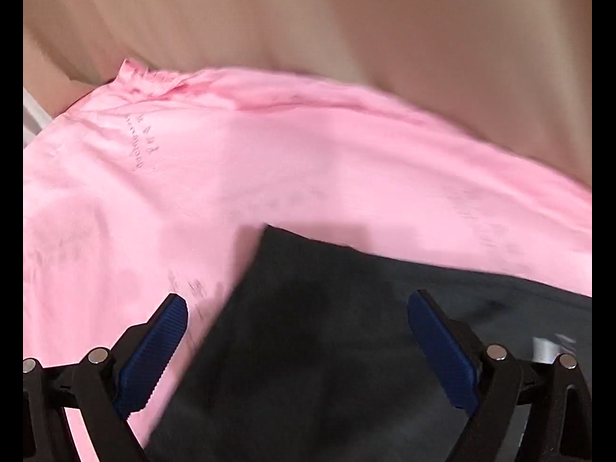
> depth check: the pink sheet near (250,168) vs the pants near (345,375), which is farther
pink sheet
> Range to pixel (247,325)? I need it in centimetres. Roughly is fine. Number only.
16
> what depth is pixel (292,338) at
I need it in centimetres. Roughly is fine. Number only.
16
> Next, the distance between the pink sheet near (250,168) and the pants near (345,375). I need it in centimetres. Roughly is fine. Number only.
18
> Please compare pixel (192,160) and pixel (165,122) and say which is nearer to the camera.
pixel (192,160)
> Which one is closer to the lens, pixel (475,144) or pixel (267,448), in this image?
pixel (267,448)
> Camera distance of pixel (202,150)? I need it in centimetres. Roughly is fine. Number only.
26
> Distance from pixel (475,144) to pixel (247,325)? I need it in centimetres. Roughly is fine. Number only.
23
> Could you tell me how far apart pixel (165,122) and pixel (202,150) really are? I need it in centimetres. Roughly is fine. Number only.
9
